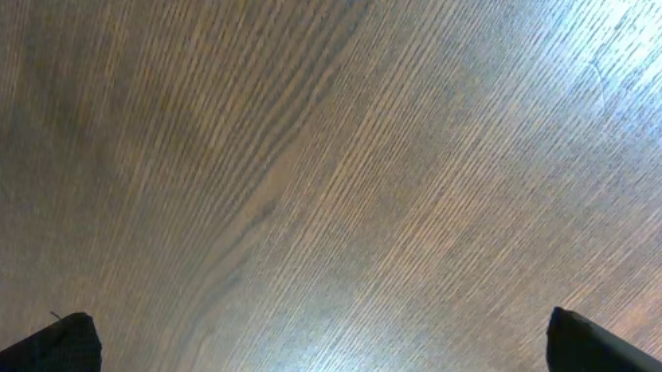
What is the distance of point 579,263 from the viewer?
25.3cm

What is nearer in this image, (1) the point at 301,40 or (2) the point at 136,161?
(1) the point at 301,40

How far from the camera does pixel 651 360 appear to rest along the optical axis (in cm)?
7.4

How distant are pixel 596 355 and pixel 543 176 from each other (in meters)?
0.162

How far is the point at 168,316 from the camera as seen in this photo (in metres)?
0.262

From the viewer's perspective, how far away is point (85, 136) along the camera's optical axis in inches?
8.15

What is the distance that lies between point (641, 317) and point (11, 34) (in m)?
0.372

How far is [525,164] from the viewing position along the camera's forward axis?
22.4 cm

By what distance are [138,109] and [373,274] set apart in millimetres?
153

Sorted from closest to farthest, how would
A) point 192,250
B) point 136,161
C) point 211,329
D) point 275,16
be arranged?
point 275,16
point 136,161
point 192,250
point 211,329

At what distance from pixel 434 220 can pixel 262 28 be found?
0.430 ft

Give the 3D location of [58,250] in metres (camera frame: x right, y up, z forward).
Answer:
(-0.154, -0.036, 0.237)

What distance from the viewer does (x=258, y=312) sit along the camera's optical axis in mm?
262

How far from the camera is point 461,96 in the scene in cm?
20.6

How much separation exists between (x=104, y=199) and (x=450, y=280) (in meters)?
0.197

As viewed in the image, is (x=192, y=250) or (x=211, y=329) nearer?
(x=192, y=250)

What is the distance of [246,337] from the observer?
0.271 meters

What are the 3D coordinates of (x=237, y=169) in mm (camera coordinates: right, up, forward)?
(-48, 8, 219)

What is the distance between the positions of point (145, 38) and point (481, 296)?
22.7cm

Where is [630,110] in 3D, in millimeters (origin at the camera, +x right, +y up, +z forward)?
(142, 36, 213)

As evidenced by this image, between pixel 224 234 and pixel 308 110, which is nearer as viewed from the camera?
pixel 308 110

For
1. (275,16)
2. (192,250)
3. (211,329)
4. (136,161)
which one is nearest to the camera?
(275,16)

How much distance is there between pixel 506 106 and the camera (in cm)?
20.9
